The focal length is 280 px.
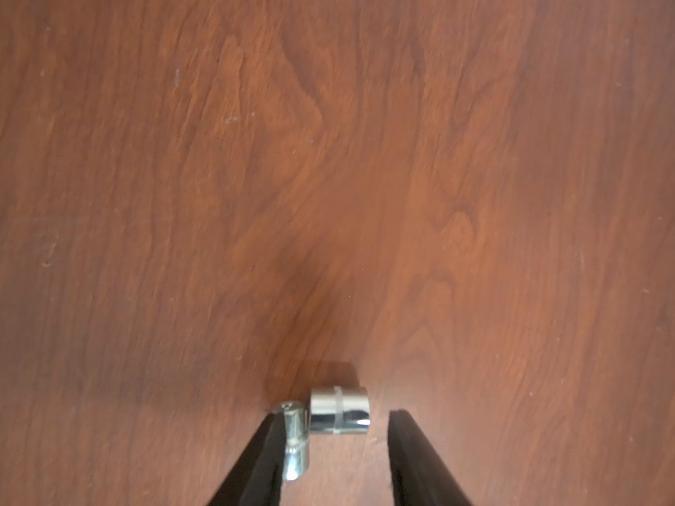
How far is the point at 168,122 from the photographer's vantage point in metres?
0.118

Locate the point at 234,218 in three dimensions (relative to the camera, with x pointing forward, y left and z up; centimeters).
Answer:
(12.2, 4.4, 1.4)

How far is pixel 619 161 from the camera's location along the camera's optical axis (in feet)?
0.501

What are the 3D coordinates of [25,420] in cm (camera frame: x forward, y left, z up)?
(11.0, 12.3, -6.1)

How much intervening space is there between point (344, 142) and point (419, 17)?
6.7cm

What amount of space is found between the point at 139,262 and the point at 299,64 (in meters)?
0.104

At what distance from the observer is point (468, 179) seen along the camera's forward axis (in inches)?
5.47

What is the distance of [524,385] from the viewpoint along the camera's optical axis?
0.144 metres

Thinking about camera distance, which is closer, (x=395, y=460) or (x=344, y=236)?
(x=395, y=460)

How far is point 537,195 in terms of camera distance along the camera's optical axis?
145 millimetres

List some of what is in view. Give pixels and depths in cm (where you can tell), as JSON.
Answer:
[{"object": "slim socket", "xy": [294, 441]}, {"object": "stubby socket", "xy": [339, 410], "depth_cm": 11.2}]

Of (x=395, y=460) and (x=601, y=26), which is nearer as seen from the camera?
(x=395, y=460)

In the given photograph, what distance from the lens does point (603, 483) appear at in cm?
15.2

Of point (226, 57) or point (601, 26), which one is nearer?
point (226, 57)

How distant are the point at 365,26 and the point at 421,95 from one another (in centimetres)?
3.8

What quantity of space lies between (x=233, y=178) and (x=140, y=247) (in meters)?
0.045

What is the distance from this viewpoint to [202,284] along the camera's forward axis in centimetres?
12.0

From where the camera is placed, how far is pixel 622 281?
0.504 feet
